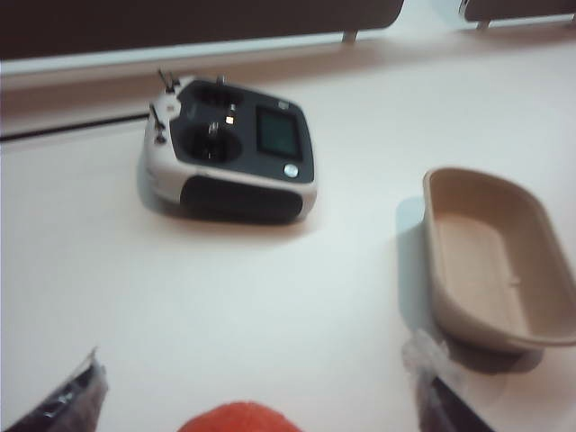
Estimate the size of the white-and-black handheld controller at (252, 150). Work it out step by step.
Actual size ≈ 14.8 cm
Endpoints: (144, 139), (312, 156)
Size in pixels = √((312 − 144)² + (156 − 139)²) = 169 px
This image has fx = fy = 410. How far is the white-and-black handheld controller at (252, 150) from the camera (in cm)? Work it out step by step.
Depth = focal length × actual size ÷ size in pixels = 410 × 14.8 ÷ 169 = 35.9 cm
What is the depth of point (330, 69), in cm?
63.1
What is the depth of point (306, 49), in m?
0.676
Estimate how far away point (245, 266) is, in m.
0.324
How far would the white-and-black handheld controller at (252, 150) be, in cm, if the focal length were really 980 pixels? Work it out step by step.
Depth = focal length × actual size ÷ size in pixels = 980 × 14.8 ÷ 169 = 85.8 cm
